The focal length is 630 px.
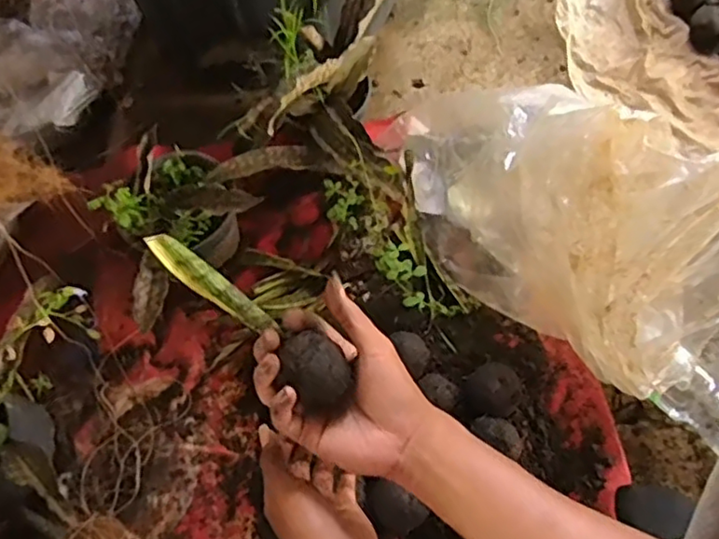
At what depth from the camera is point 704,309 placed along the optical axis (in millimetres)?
588

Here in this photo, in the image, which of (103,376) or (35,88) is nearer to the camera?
(103,376)

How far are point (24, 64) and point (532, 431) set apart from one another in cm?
83.2

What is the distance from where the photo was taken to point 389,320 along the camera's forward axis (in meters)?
0.732

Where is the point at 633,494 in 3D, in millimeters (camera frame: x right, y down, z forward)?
(269, 221, 602)

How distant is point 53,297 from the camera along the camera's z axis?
647 millimetres

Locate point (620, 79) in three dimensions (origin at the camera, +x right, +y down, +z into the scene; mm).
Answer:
(368, -268, 866)

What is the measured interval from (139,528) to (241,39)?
57.6cm

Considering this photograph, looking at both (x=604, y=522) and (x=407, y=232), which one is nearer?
(x=604, y=522)

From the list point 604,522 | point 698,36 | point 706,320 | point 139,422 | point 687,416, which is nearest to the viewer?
point 604,522

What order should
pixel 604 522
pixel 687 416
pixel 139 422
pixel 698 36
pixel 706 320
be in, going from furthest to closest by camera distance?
1. pixel 698 36
2. pixel 139 422
3. pixel 687 416
4. pixel 706 320
5. pixel 604 522

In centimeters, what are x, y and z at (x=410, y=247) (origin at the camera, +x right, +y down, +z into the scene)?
(6.3, -2.7, 76.5)

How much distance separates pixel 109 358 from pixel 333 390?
1.450 feet

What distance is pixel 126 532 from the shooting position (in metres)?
0.676

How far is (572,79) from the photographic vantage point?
0.869 m

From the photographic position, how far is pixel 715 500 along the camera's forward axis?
0.424 m

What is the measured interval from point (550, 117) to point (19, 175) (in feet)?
1.856

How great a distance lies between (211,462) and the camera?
0.707 meters

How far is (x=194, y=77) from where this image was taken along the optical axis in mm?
913

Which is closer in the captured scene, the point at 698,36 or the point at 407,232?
the point at 407,232

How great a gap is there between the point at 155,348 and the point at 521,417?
0.432 m

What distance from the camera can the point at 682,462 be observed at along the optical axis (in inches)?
25.79

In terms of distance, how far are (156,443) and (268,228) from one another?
0.936 feet
